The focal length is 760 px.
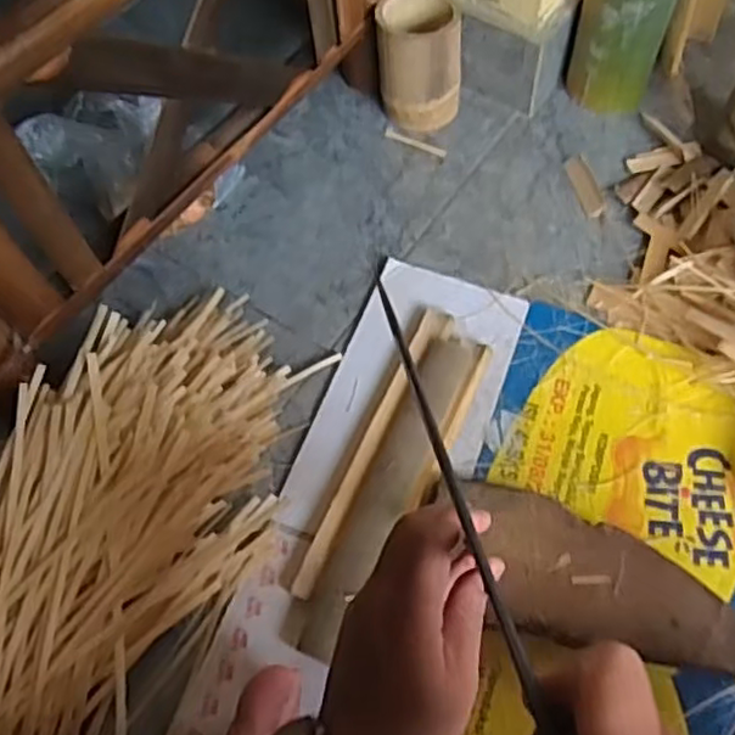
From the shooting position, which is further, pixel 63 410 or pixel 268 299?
pixel 268 299

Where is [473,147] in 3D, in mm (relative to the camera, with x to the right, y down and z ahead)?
(117, -241, 816)

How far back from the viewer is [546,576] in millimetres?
579

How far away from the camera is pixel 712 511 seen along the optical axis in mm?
622

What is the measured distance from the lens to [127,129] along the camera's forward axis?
2.494 feet

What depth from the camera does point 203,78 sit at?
0.627m

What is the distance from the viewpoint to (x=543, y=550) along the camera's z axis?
0.588m

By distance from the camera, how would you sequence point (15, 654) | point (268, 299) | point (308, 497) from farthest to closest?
1. point (268, 299)
2. point (308, 497)
3. point (15, 654)

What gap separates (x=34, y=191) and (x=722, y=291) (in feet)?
1.875

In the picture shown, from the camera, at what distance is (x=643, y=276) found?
2.369 feet

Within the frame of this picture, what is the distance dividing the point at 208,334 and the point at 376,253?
18.4 centimetres

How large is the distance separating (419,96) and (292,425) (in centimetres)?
37.6

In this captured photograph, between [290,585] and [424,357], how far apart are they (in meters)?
0.219

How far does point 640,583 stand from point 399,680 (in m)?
0.268

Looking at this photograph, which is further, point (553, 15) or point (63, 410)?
point (553, 15)

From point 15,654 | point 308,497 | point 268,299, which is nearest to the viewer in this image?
point 15,654

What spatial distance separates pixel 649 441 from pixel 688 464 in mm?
36

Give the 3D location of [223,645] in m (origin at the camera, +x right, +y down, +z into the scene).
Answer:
(-0.107, 0.207, 0.596)

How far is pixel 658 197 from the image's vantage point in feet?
2.492

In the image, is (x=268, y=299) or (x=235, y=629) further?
(x=268, y=299)

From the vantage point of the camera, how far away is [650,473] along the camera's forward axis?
0.640m

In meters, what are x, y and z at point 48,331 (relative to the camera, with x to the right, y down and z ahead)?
(-0.252, -0.030, 0.619)

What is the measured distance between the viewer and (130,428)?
0.595 metres
